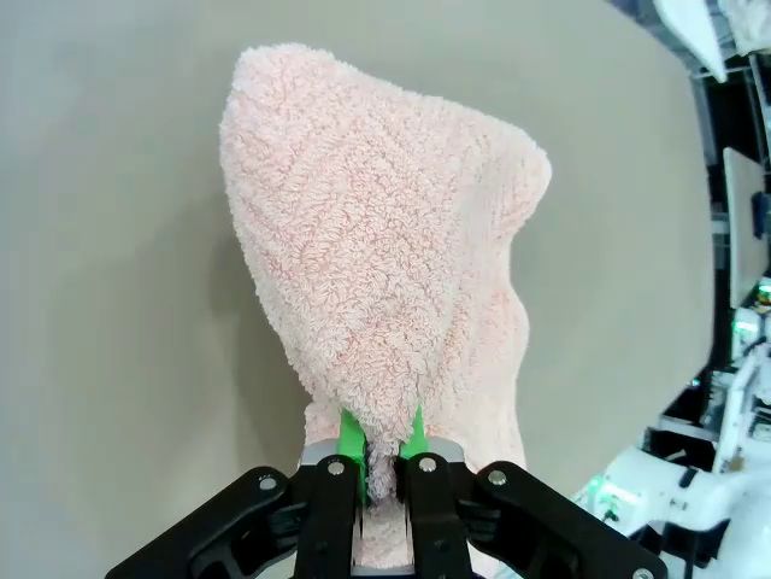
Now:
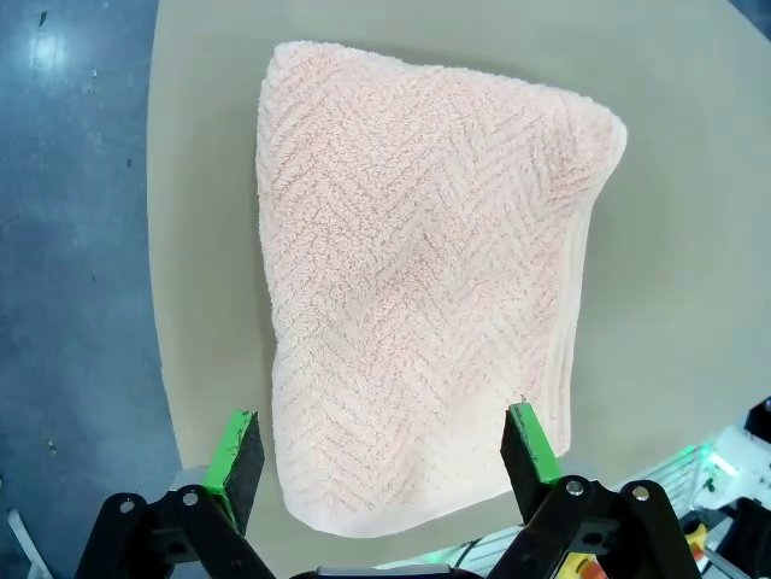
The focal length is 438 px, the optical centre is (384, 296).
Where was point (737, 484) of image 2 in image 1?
[643, 510]
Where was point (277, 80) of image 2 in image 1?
moved
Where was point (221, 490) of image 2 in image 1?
on the gripper
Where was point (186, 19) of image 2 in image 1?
out of view
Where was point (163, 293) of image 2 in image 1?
out of view
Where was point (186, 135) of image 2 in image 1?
out of view
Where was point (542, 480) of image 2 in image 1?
on the gripper
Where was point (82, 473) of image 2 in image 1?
out of view
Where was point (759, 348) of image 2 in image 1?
[619, 379]
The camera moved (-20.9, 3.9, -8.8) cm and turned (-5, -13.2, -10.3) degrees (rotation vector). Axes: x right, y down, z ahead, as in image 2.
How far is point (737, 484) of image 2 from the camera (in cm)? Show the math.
In image 1: (643, 510)
Lens distortion: too large to triangulate
Estimated depth ≈ 65.2 cm
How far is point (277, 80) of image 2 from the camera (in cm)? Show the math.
In image 1: it moved, so can't triangulate
Estimated depth ≈ 17.1 cm
